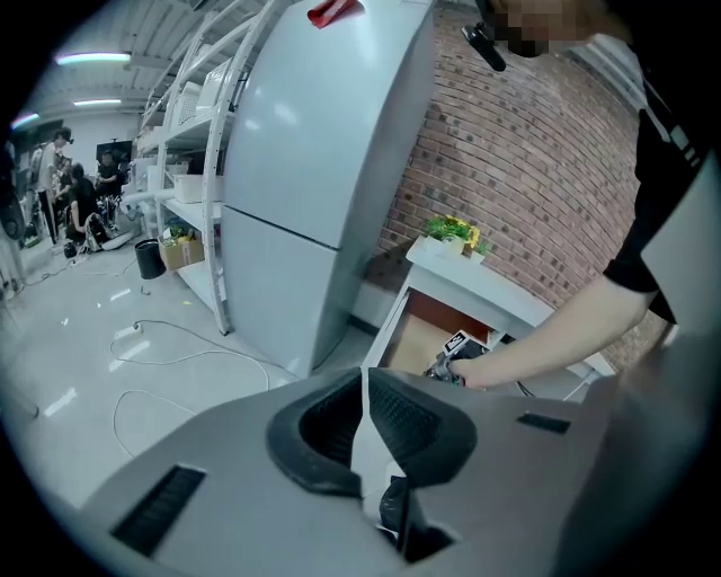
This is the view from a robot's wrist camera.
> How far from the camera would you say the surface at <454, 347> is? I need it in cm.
33.5 centimetres.
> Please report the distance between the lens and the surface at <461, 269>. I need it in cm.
Estimated at 45.2 centimetres.
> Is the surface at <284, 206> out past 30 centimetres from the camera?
Yes
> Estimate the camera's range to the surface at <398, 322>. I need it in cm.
Maybe 52.7 centimetres.
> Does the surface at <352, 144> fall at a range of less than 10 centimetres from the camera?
No
